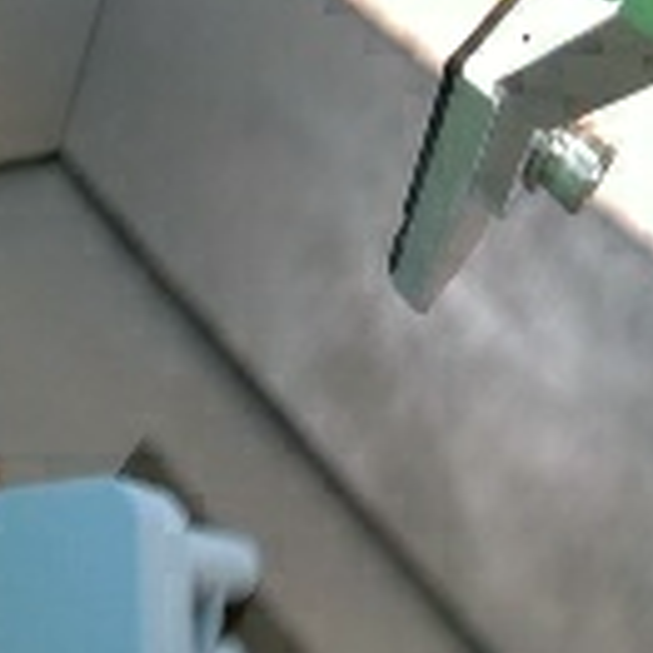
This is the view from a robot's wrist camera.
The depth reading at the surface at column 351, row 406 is 47.4 cm.
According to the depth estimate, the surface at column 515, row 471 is 46.2 cm from the camera.
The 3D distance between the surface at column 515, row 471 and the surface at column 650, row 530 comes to 6.8 cm.
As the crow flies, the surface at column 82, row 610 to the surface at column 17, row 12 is 39.9 cm.
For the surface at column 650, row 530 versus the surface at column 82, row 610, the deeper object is the surface at column 650, row 530.
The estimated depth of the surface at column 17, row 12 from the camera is 49.6 cm.
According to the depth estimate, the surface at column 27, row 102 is 50.5 cm from the camera.
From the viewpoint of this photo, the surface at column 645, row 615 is 44.1 cm away.
